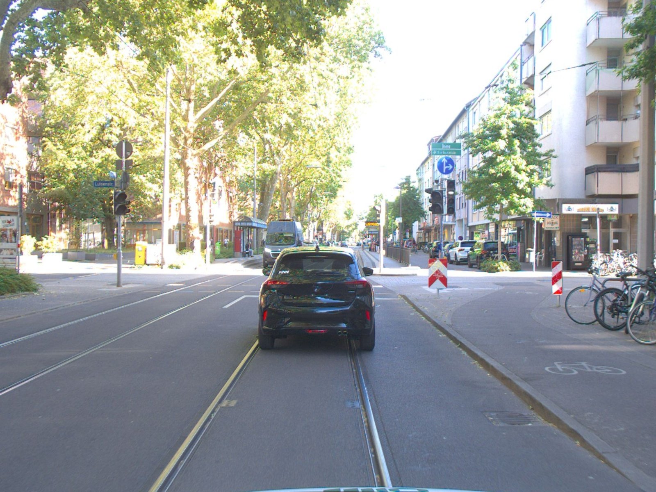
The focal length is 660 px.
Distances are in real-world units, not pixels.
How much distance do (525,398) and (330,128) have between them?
58637 mm

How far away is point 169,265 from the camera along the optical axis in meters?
35.8

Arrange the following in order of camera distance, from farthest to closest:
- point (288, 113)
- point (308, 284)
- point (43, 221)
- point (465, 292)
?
1. point (43, 221)
2. point (288, 113)
3. point (465, 292)
4. point (308, 284)

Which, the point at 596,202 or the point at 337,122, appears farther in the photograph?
the point at 337,122

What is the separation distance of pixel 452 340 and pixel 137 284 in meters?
16.4

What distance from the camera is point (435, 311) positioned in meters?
14.3

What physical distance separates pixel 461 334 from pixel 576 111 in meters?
30.6

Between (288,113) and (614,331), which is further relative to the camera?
(288,113)

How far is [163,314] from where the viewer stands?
556 inches

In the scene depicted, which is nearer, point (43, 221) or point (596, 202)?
point (596, 202)

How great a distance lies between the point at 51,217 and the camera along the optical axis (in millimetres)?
62400

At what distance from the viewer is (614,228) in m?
36.5

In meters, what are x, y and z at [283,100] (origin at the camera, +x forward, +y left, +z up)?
(35.57, 2.38, 7.45)

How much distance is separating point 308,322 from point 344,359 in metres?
0.68

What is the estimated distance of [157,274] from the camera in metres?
30.1

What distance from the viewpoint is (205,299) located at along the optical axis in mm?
18073

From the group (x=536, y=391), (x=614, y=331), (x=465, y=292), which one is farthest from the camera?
(x=465, y=292)

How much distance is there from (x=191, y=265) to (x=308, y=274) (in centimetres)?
2850

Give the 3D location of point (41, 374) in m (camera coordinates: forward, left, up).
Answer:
(7.87, 3.37, -1.45)

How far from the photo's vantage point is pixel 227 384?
24.1 ft

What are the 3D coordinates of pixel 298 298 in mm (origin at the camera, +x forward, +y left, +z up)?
(9007, 397, -683)

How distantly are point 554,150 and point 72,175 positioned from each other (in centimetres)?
3570

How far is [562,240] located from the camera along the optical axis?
37832 mm
